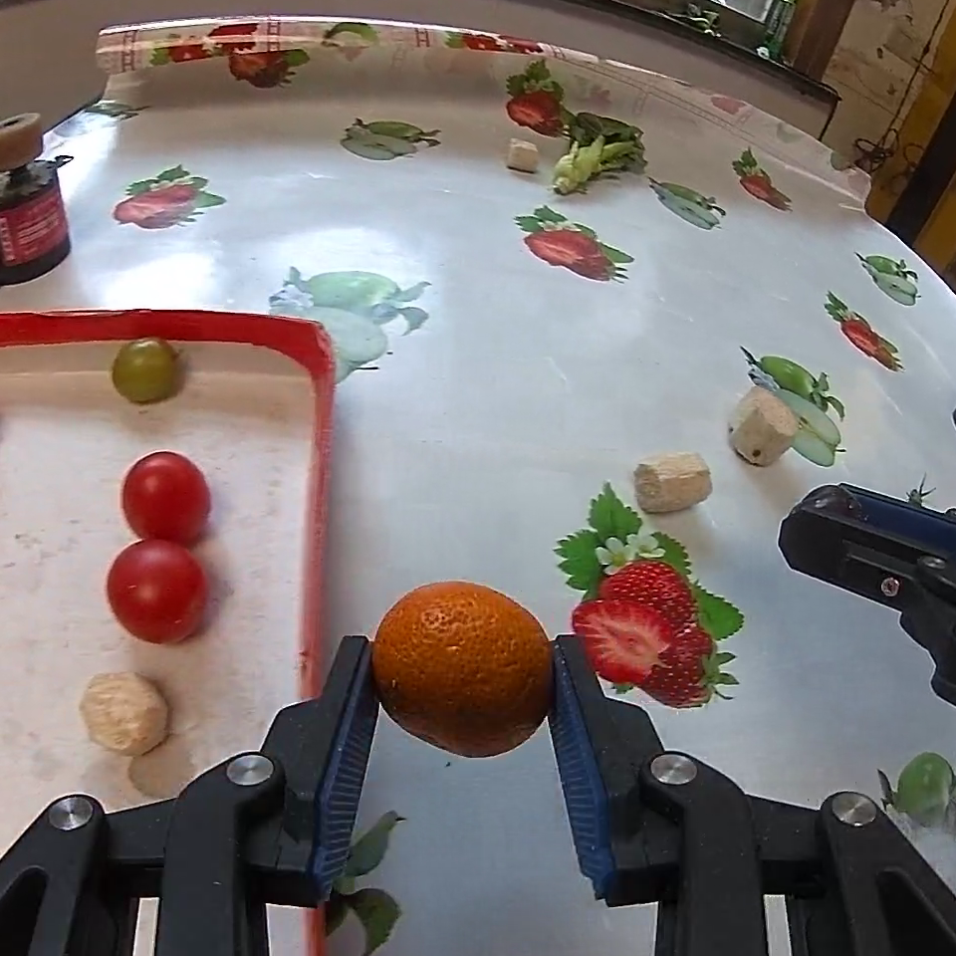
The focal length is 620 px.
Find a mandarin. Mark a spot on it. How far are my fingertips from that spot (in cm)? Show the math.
Where the fingertips would meet: at (457, 655), depth: about 13.1 cm
Mandarin: at (463, 667), depth: about 10.5 cm
Ahead = object depth - fingertip depth = 10.5 - 13.1 = -2.6 cm
Right of the fingertips: about 0.1 cm
Down from the fingertips: about -0.5 cm
Distance = sqrt(ahead^2 + right^2 + down^2) = sqrt((-2.6)^2 + 0.1^2 + (-0.5)^2) = 2.6 cm
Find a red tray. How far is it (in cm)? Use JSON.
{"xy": [323, 439], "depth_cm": 20.2}
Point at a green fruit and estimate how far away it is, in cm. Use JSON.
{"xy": [147, 369], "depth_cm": 21.9}
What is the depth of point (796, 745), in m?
0.194
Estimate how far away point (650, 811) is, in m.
0.076
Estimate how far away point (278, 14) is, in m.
0.922
